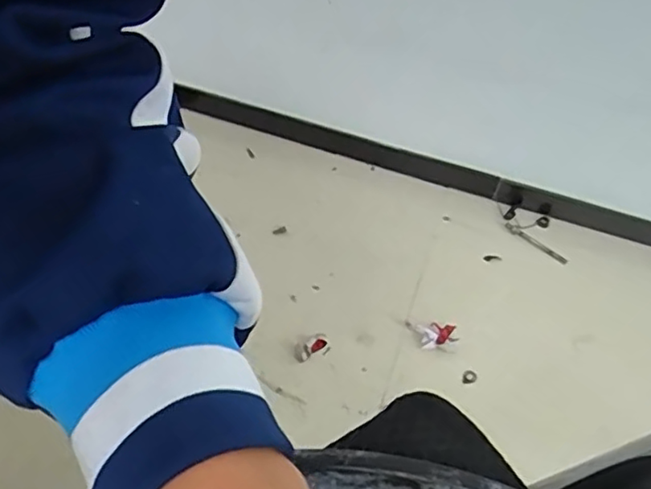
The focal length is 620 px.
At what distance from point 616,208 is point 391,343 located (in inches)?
18.11

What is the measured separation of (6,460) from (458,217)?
0.74 m

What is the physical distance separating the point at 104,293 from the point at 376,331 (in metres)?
0.74

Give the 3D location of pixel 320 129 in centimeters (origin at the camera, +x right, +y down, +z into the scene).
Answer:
(-0.9, -19.9, 107.0)

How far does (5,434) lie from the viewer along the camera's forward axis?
0.78 metres

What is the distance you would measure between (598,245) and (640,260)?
74 mm

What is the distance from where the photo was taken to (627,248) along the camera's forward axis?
105.0 cm

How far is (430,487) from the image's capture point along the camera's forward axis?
26.6 centimetres

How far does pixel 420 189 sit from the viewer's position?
107.8 cm

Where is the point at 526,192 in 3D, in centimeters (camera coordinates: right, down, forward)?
(34.2, -8.8, 105.6)

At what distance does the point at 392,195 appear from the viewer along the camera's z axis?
1.07 m

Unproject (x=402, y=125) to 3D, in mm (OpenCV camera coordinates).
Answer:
(134, -207, 1084)

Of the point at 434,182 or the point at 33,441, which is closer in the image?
the point at 33,441

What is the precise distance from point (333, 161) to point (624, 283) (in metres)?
0.53

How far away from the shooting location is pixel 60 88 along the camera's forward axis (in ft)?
0.76

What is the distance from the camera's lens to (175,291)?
0.653 feet

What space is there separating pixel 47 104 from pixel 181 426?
0.13 m

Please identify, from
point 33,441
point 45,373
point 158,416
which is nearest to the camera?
point 158,416

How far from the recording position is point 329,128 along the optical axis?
1074 mm

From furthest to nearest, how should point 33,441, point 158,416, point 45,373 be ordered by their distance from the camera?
point 33,441 → point 45,373 → point 158,416

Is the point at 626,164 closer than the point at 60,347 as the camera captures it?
No

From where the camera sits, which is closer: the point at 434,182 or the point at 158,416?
the point at 158,416

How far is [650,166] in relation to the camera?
0.93 meters
